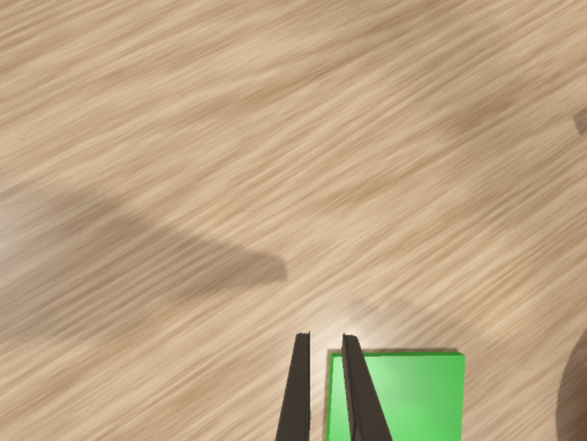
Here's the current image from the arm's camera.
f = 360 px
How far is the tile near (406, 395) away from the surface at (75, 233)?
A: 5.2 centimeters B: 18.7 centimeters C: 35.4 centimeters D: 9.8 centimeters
B
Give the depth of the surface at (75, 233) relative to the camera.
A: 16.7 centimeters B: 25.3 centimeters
A
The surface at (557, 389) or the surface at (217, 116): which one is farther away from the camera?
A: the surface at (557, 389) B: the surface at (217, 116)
A
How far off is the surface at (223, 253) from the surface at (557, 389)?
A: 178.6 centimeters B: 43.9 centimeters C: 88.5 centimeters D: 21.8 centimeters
D
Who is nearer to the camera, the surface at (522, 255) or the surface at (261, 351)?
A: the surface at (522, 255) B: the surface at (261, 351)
B
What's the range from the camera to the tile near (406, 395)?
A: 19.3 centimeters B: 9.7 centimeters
A
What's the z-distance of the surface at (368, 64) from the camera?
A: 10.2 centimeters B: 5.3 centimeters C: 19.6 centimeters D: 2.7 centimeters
C
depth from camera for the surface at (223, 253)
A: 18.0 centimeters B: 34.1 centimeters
A
